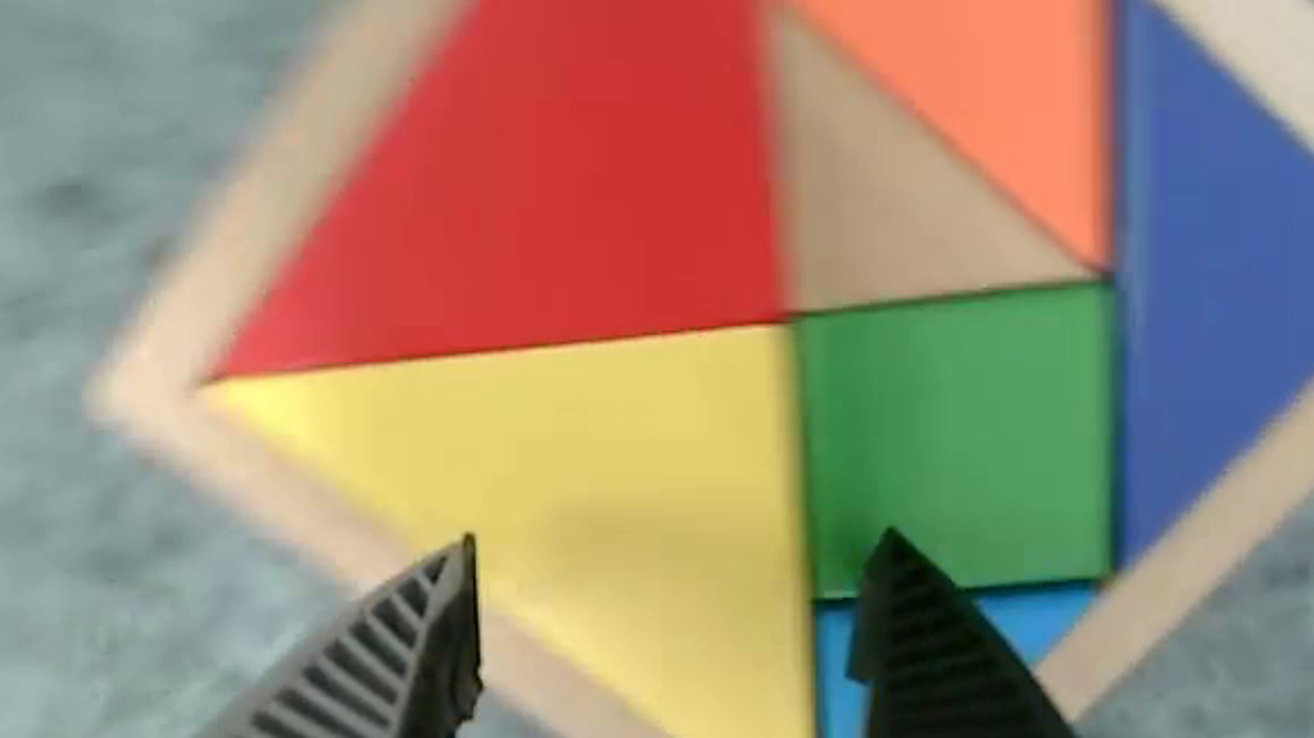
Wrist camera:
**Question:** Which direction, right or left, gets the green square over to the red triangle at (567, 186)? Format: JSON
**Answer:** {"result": "left"}

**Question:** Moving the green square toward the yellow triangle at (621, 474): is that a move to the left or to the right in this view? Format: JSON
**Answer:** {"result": "left"}

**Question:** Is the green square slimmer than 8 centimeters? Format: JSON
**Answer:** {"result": true}

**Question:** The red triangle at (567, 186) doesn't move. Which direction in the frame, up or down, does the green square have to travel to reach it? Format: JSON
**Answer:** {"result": "up"}

